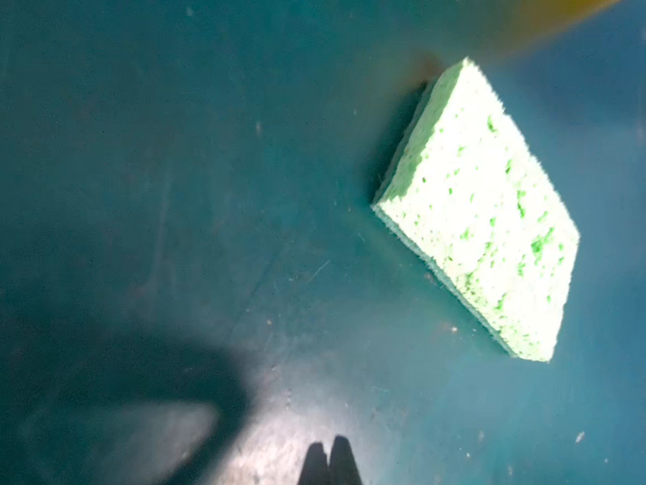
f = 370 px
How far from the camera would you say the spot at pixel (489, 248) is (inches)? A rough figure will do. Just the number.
6
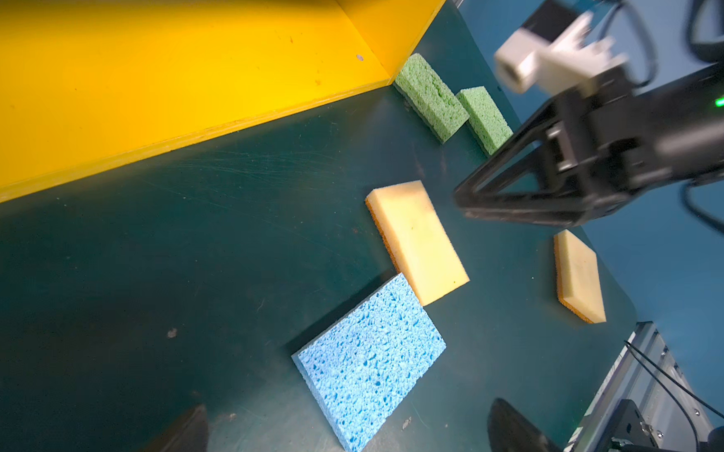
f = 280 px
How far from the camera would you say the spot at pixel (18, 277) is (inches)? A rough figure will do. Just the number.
6
